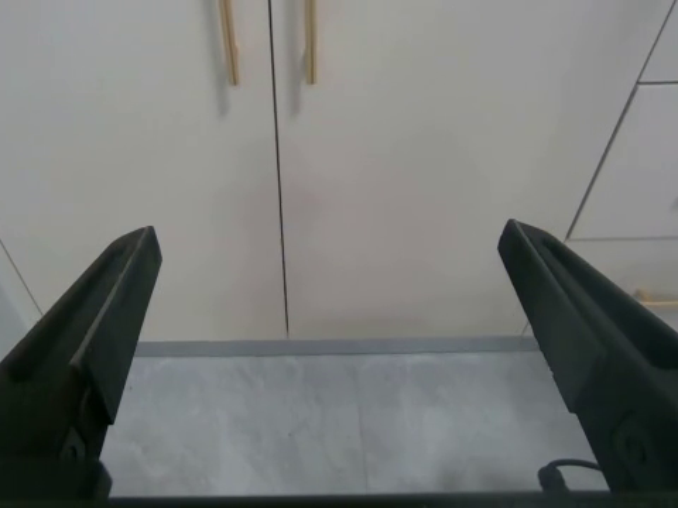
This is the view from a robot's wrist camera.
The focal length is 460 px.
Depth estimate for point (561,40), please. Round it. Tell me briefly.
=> 19 inches.
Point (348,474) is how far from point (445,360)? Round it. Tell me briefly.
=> I'd say 12 inches.
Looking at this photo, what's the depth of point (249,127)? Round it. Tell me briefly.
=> It's about 20 inches away.
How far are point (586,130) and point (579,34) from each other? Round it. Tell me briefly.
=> Roughly 5 inches in a straight line.
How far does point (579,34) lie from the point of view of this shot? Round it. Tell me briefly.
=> It's about 19 inches away.
